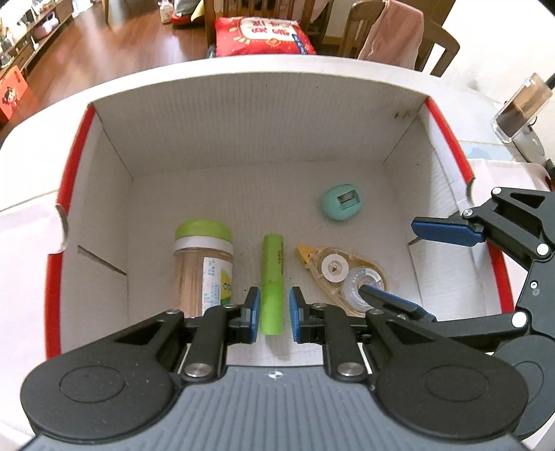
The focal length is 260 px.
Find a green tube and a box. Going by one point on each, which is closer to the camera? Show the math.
Green tube: pixel (273, 284), depth ≈ 19.9 cm
Box: pixel (242, 103), depth ≈ 17.7 cm
Compare the depths: 17.7 < 19.9
Closer to the camera: box
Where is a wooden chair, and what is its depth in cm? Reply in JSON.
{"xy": [364, 27], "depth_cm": 58.4}
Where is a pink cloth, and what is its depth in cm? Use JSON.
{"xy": [395, 35], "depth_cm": 58.6}
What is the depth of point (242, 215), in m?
0.23
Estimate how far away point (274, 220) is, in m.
0.23
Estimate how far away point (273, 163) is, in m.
0.25
